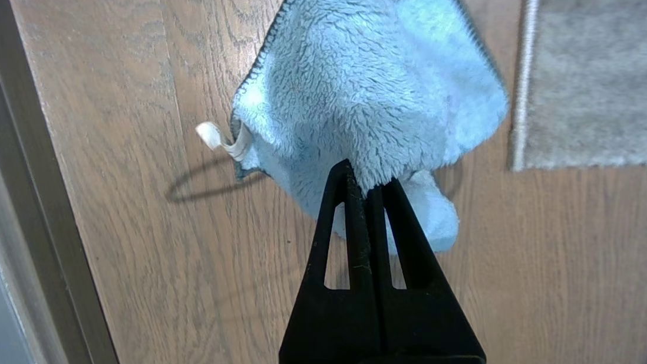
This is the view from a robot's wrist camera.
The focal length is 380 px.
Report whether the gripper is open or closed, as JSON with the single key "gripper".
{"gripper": "closed"}
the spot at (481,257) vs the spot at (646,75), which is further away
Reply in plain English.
Between the spot at (481,257) and the spot at (646,75), the object deeper in the scene is the spot at (481,257).
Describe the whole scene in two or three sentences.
A black gripper reaches in from the bottom of the view and holds a fluffy light blue cloth with a dark stitched edge and a small white loop. Below it is a brown wood-look floor. Part of a pale rug or mat is at the upper right, and a dark strip runs along the left side.
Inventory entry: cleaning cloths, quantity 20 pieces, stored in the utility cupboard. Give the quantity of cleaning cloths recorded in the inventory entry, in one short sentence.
The entry records 20 pieces.
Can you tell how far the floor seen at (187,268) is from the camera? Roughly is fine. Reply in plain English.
The range from the camera to the floor seen at (187,268) is 376 mm.
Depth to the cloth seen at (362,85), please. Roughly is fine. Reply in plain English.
The depth of the cloth seen at (362,85) is 130 mm.
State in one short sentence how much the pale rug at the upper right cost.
I can't tell the rug's price from the photo.
